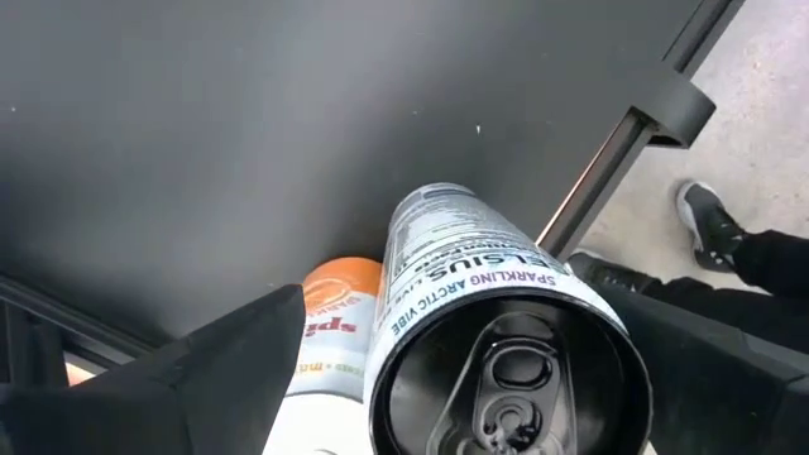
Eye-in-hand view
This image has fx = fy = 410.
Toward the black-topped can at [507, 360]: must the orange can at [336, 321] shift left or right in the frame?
Right.
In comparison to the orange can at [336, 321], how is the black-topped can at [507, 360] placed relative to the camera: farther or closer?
Closer.
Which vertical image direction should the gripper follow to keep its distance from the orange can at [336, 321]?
Up.
